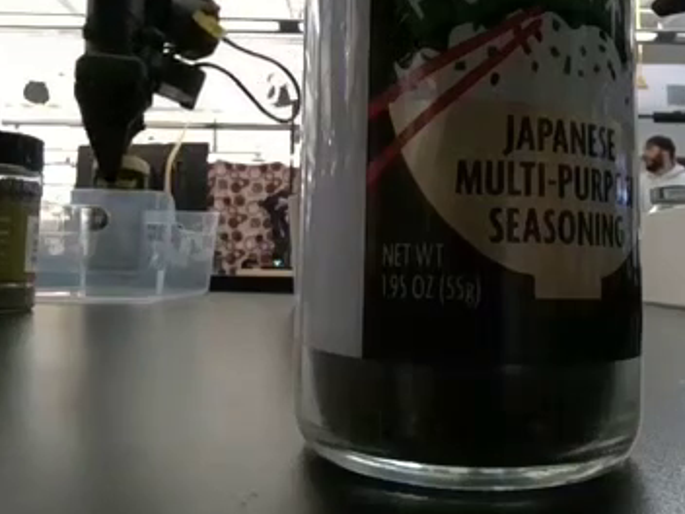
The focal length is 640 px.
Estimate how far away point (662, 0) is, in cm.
42.4
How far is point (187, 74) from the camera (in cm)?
61.4
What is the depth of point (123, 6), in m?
0.597
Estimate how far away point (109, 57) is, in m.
0.524
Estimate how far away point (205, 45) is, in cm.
68.4
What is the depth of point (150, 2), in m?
0.651
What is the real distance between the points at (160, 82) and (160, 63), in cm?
1.8
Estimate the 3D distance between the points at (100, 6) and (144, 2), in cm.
4.3
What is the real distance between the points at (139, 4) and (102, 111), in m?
0.118
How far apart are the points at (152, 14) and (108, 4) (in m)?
0.059
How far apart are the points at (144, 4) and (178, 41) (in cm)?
5.4
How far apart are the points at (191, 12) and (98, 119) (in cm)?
16.4
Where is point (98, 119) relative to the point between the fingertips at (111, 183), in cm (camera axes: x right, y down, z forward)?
0.2, -5.6, -3.4
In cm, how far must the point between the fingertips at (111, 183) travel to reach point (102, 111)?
7.0
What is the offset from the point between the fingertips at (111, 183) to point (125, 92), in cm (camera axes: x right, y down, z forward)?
2.8, -8.0, -3.9
